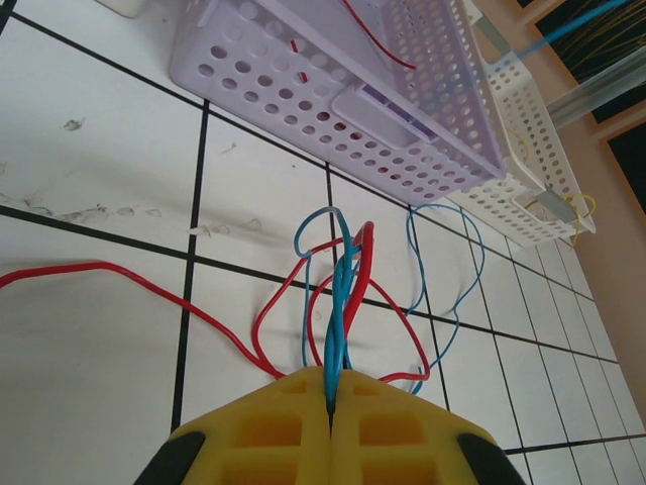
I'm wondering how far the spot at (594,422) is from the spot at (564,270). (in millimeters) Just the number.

237

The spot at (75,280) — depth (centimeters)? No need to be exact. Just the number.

16

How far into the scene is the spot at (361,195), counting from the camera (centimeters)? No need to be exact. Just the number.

32

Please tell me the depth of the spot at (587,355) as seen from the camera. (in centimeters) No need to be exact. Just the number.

53

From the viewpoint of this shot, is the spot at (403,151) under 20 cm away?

No.

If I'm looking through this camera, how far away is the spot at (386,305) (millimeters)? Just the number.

285

